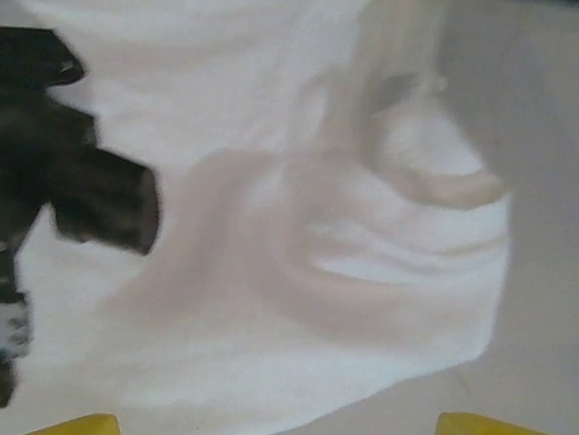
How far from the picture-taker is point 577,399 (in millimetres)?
329

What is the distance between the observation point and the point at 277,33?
0.28 m

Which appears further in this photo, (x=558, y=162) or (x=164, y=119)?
(x=558, y=162)

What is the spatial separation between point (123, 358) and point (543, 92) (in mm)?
378

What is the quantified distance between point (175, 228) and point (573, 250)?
29.8cm

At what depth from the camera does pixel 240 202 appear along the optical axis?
0.23 metres

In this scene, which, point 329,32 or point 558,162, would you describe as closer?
point 329,32

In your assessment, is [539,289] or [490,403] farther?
[539,289]

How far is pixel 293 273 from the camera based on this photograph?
237 millimetres

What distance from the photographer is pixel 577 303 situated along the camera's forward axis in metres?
0.36

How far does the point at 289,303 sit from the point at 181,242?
55 millimetres

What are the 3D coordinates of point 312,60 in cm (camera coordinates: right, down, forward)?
(1.2, -8.4, 28.6)

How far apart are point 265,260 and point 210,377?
5.7 centimetres

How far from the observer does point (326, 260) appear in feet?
0.82

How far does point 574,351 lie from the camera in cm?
34.2

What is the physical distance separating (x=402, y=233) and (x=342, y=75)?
0.307ft

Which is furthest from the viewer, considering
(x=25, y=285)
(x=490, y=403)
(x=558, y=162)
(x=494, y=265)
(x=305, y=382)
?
(x=558, y=162)

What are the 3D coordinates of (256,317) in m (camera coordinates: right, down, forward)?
(-0.014, 0.042, 0.220)

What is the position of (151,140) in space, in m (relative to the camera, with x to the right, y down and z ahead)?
(-0.058, -0.032, 0.218)

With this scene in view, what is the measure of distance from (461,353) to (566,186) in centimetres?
18.7

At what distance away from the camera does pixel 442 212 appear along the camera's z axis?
305 millimetres

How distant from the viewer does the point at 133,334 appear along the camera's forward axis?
19.0 centimetres

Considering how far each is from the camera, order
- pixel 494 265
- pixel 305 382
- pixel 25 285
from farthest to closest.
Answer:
pixel 494 265
pixel 305 382
pixel 25 285
